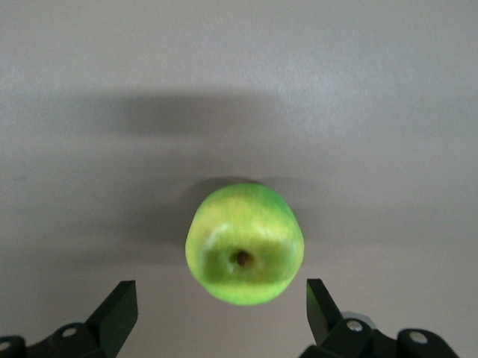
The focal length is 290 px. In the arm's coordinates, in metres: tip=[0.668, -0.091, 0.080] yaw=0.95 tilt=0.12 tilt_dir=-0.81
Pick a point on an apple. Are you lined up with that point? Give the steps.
Apple: at (244, 242)
Going straight down, the gripper lands at: (223, 269)
Gap right in the image ≈ 0.013 m
Gap up in the image ≈ 0.019 m
Image right, in the arm's axes = (cos(yaw), sin(yaw)) = (cos(0.95), sin(0.95)) = (0.582, 0.813)
Image up, in the arm's axes = (-sin(yaw), cos(yaw)) = (-0.813, 0.582)
Move = gap right × image right + gap up × image up = 0.013 × (0.582, 0.813) + 0.019 × (-0.813, 0.582) = (-0.008, 0.022) m
New position = tip + move = (0.668, -0.091) + (-0.008, 0.022) = (0.660, -0.069) m
Distance to move = √((-0.008)² + 0.022²) = 0.023 m
Lined up (within 0.02 m)? 0.023 ≥ 0.02, so no
